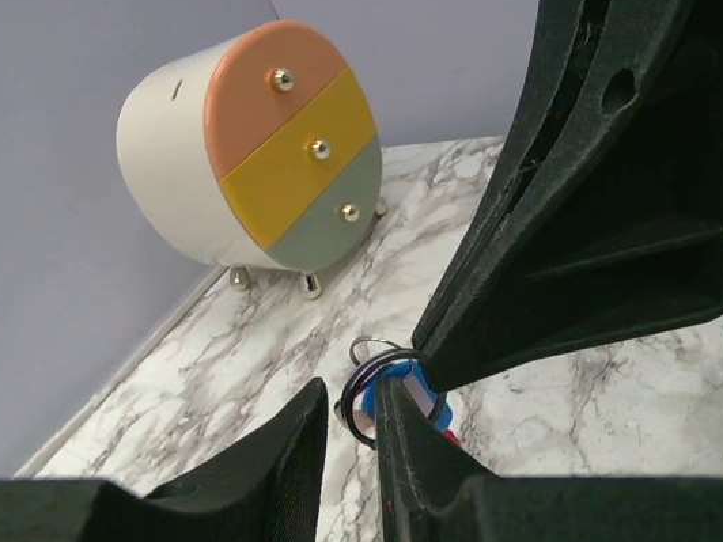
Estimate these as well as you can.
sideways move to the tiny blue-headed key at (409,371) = Right: 0.016 m.
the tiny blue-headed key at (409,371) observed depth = 0.145 m.
